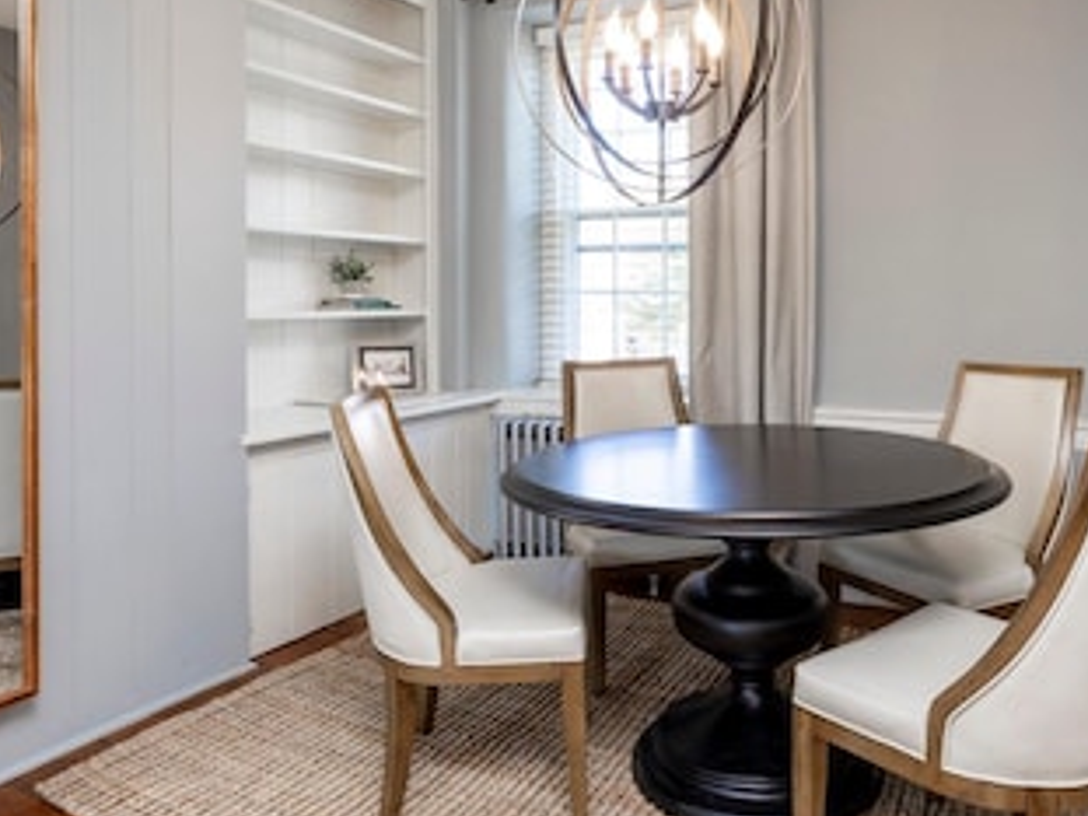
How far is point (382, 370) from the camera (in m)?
4.035
